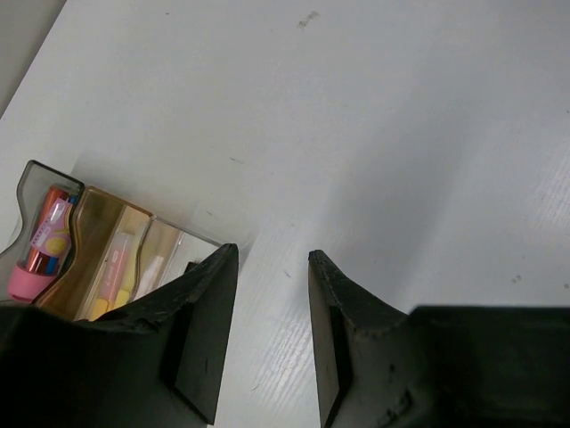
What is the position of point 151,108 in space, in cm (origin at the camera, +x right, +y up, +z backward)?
(-15.6, 12.7, -40.7)

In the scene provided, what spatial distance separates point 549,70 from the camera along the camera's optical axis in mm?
332

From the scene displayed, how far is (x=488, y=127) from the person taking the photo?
33.6 cm

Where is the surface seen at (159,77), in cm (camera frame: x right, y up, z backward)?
(-14.8, 16.5, -41.0)

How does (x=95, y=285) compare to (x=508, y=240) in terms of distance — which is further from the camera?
(x=95, y=285)

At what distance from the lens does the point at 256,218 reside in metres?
0.368

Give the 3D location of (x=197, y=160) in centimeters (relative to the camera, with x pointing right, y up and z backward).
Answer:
(-9.7, 6.3, -38.8)

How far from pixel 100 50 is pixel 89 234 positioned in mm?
237

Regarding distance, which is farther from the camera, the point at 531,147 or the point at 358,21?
the point at 358,21

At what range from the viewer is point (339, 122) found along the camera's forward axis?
0.363m

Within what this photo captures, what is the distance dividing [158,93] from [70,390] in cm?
42.0

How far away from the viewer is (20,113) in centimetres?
44.2

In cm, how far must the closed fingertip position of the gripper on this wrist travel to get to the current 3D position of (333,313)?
7.1

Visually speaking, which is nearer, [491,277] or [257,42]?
[491,277]

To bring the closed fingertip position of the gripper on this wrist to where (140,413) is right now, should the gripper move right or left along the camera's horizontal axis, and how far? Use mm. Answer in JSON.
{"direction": "left", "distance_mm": 20}

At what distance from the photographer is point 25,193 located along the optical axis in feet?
1.183

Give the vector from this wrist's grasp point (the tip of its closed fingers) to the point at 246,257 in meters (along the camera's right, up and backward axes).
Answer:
(-0.034, -0.025, -0.215)

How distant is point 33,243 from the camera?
0.361m

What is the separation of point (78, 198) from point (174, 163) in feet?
0.341

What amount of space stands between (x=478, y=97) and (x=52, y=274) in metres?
0.479

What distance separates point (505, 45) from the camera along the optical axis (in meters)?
0.342

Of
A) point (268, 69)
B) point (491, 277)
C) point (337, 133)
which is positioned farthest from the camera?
point (268, 69)

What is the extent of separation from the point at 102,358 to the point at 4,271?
1.380 feet

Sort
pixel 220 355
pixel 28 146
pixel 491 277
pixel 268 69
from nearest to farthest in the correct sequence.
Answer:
pixel 220 355, pixel 491 277, pixel 268 69, pixel 28 146

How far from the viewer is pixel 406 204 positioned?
341mm

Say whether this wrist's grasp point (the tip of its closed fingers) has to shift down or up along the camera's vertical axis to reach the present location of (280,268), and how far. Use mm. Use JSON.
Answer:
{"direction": "down", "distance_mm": 36}
